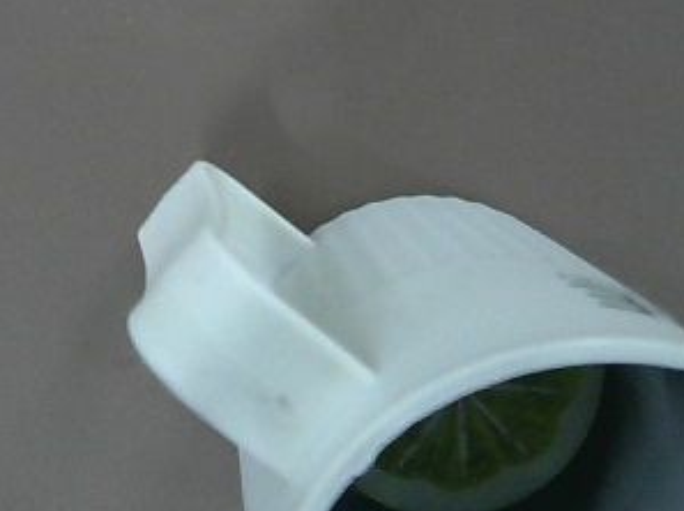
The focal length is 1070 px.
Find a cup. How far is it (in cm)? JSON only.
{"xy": [491, 302], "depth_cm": 15.6}
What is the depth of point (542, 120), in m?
0.218
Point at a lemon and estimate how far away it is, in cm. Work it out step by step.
Position in the image: (482, 452)
Opposite edges: (365, 494), (595, 411)
Size in the image = √((595 − 365)² + (494 − 411)²) = 245 px
Real size ≈ 4.7 cm
Distance from the camera = focal length × real size / size in the image = 1070 × 4.7 / 245 = 20.5 cm
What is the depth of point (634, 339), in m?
0.155
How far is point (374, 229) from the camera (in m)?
0.196
